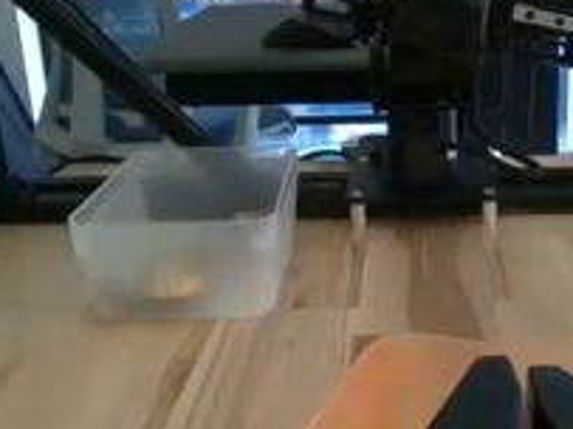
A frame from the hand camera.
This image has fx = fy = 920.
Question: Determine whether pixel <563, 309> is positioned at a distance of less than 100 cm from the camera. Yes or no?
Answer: yes

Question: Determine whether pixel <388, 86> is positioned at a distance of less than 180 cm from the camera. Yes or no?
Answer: yes

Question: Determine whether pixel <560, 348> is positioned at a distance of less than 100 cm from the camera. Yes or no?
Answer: yes

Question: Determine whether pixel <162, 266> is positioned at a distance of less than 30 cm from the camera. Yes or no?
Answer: no

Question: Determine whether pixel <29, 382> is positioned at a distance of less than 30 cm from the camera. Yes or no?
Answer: no

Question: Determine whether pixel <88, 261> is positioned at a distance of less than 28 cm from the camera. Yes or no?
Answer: no

